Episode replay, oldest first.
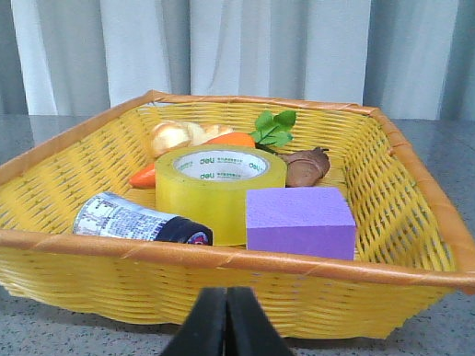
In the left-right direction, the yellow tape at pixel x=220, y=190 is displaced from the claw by 8mm to the left.
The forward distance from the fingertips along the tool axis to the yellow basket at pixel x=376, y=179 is 289mm.
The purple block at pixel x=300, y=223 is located 149mm from the end effector's fingertips.
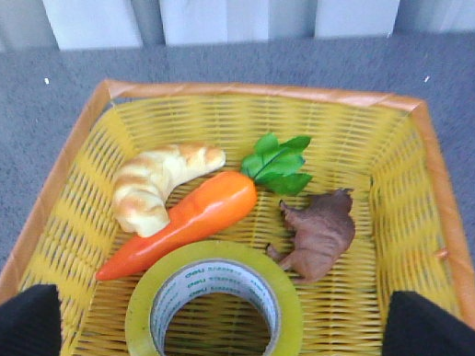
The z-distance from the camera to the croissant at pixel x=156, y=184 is 351mm.
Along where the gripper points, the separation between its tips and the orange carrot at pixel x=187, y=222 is 226mm.
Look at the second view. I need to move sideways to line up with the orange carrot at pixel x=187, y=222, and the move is 34mm to the left.
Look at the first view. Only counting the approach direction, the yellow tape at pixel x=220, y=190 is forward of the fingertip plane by 215mm.
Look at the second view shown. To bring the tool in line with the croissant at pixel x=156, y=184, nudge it left.
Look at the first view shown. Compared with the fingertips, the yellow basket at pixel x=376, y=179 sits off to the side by 128mm to the right.
